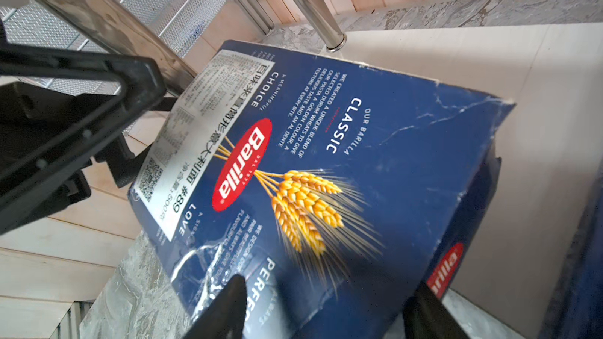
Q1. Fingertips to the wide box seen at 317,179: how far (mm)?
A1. 38mm.

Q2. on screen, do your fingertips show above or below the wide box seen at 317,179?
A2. Below.

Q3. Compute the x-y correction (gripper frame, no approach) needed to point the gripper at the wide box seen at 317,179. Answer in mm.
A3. 1mm right, 26mm up.

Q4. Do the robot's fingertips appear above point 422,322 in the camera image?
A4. Yes.

